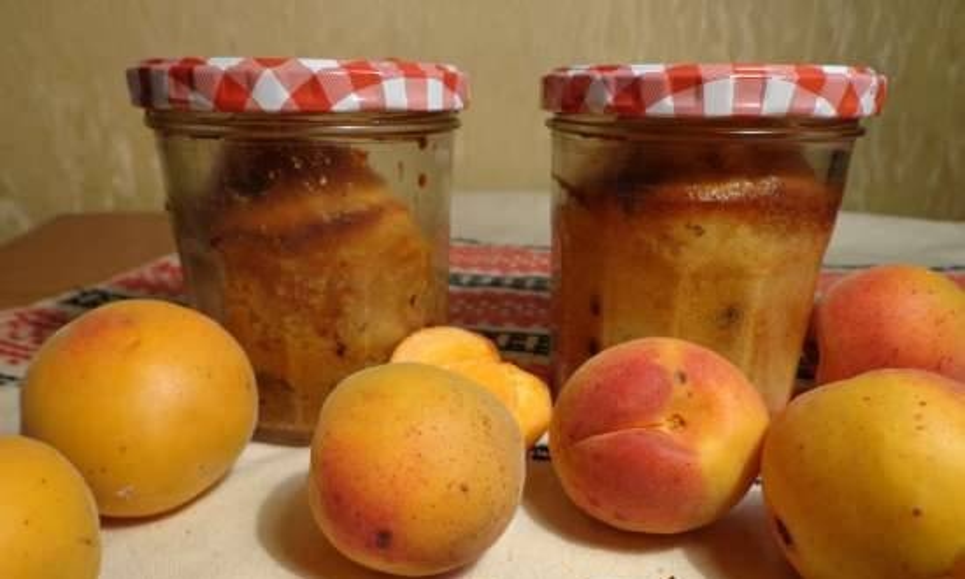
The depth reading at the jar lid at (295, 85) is 32.8 centimetres.
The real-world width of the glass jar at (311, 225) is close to 9.7 centimetres.
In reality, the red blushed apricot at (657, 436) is 4.4 centimetres wide.
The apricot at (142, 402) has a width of 5.0 centimetres.
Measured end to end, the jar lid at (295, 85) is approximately 8.2 centimetres.
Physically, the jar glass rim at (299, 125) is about 8.0 centimetres in length.
